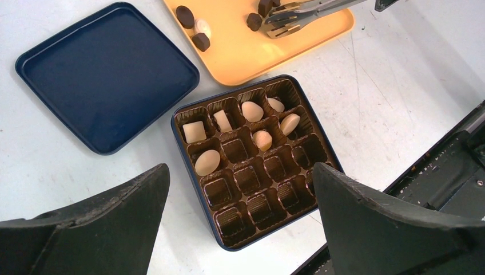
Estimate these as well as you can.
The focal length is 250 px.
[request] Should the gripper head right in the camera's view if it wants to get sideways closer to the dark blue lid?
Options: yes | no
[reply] no
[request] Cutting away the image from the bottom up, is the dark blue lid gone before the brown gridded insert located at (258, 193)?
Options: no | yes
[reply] no
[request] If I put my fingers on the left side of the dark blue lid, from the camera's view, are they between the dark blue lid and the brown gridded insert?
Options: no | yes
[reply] no
